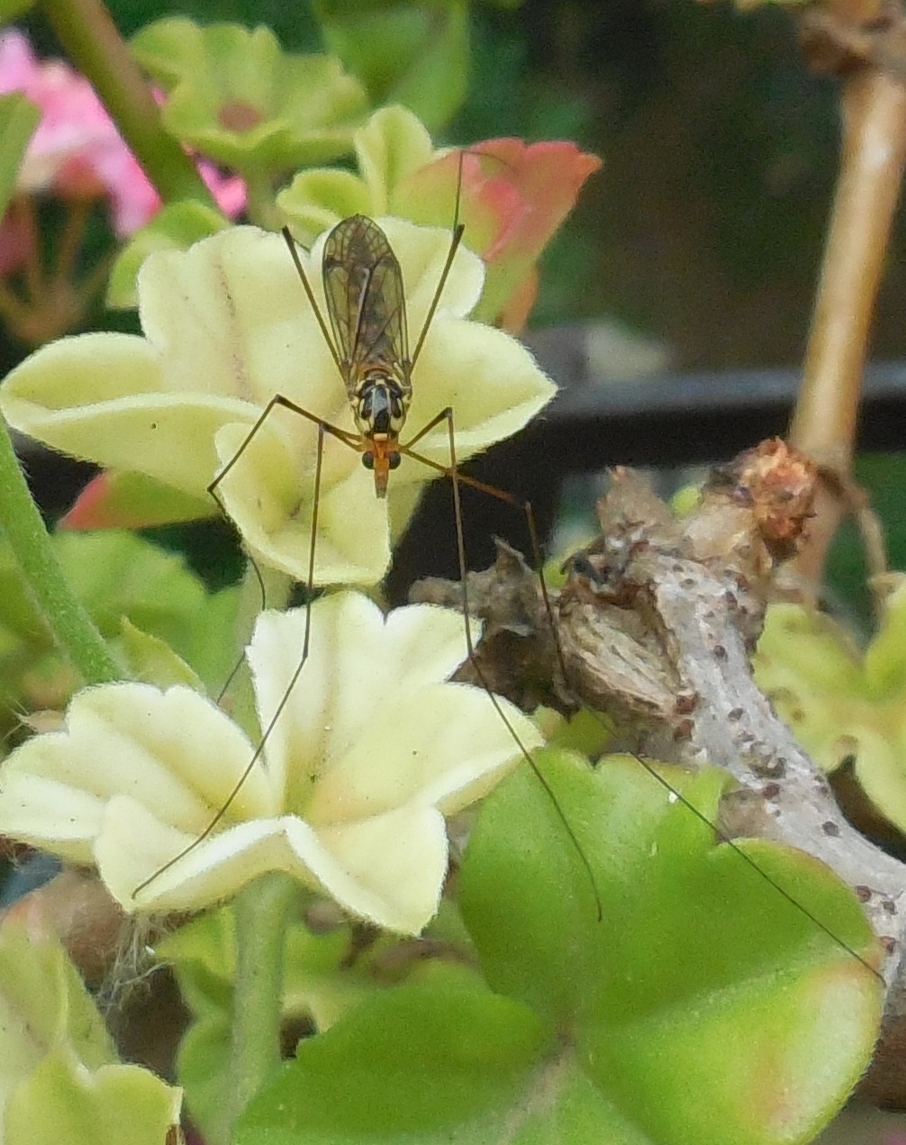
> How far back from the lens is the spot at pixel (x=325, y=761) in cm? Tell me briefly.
Depth: 9.0 cm.
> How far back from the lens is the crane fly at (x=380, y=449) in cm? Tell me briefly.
Depth: 10.1 cm.
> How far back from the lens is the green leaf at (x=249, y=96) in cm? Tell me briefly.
Depth: 14.0 cm.
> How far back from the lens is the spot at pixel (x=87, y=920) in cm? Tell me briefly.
Depth: 10.6 cm.
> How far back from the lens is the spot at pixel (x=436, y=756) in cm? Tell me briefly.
Depth: 8.7 cm.
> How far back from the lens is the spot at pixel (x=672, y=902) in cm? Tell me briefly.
Depth: 8.8 cm.
